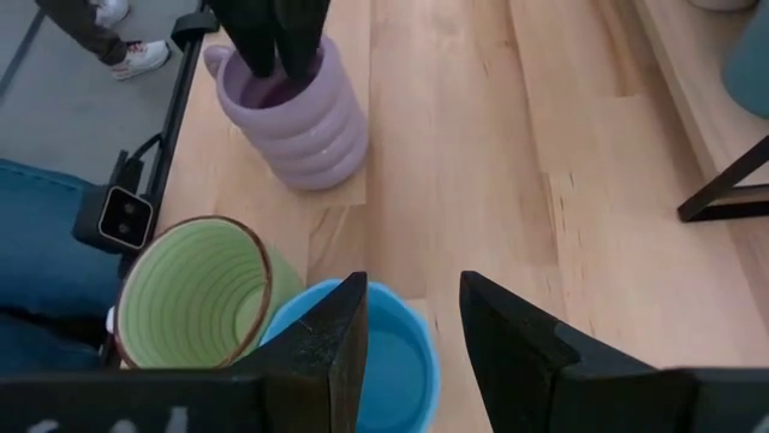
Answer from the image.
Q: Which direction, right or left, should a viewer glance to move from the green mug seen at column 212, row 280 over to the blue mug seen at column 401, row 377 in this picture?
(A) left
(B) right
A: (B) right
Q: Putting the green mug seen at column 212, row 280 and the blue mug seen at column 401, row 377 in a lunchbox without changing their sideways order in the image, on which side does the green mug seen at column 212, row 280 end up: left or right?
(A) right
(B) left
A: (B) left
